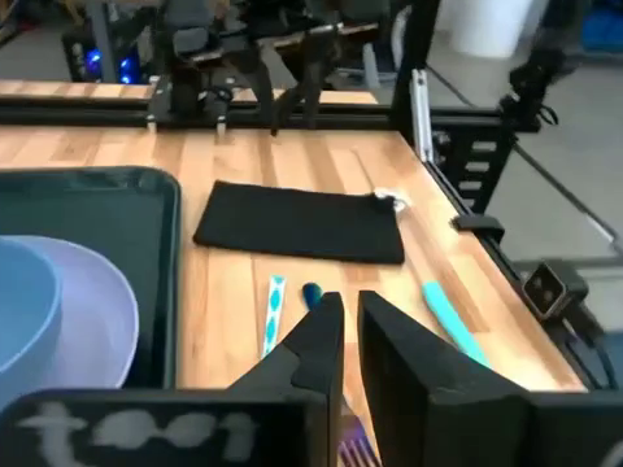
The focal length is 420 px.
[INFO] the surface at (610, 302) depth: 1.79 metres
[INFO] the surface at (182, 228) range from camera: 0.48 metres
[INFO] the surface at (392, 179)-the surface at (151, 295) closer to camera: the surface at (151, 295)
[INFO] the surface at (66, 49) distance to camera: 2.49 metres
